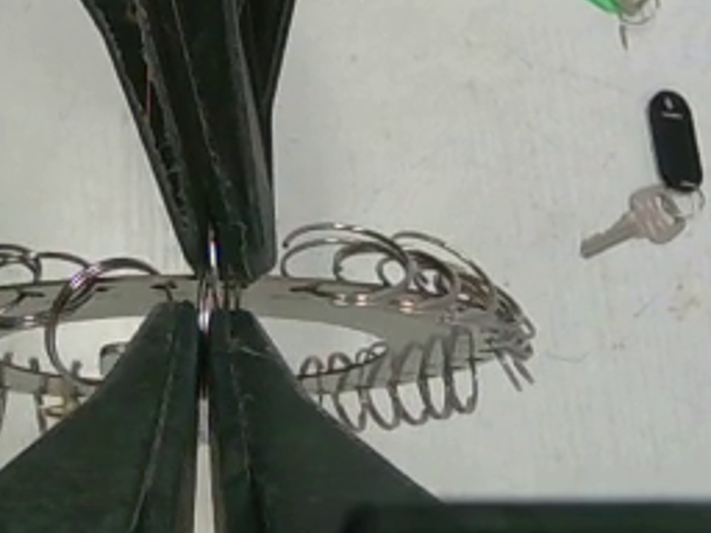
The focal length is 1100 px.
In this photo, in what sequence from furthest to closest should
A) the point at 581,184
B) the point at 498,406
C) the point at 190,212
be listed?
the point at 581,184, the point at 498,406, the point at 190,212

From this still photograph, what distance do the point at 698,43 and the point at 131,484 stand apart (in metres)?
0.49

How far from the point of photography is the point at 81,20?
0.44m

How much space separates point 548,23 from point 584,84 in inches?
1.29

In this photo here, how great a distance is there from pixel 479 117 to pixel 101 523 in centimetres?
42.1

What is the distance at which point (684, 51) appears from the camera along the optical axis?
20.62 inches

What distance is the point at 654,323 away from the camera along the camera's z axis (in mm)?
480

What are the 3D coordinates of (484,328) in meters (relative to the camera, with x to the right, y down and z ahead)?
(0.023, 0.011, 0.210)

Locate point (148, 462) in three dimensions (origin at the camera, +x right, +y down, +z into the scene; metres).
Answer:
(-0.017, 0.016, 0.091)

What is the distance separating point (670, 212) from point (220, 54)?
38.1 centimetres

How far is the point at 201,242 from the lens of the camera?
6.31 inches

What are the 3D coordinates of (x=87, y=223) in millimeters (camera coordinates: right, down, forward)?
(-105, -17, 419)

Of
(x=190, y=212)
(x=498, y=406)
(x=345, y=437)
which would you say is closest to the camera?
(x=345, y=437)

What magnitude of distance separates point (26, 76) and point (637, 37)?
27.9 centimetres

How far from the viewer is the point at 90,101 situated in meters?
0.43

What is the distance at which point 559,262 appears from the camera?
0.47m

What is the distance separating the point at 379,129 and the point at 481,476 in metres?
0.15

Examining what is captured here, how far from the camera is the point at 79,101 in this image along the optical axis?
1.415 ft

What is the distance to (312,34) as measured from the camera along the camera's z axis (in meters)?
0.47

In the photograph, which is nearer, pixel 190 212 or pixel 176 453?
pixel 176 453

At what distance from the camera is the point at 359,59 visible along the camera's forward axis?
0.47 m

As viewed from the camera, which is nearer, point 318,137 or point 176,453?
point 176,453

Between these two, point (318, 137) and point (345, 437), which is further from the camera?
point (318, 137)
